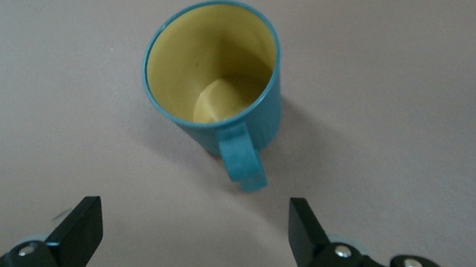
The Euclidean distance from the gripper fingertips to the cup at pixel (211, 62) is 4.9 inches.
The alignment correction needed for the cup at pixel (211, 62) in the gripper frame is 0.3 inches to the right and 3.1 inches up.
